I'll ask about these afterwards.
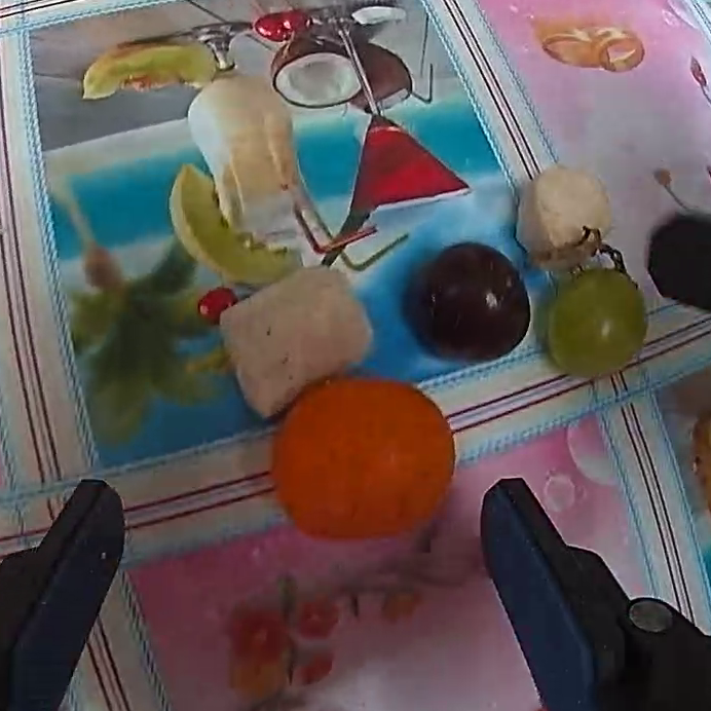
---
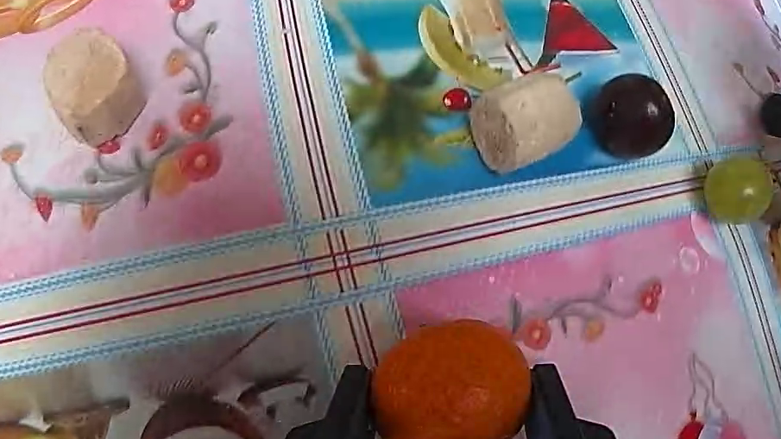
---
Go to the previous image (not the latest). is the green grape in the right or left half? right
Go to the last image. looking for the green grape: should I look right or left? right
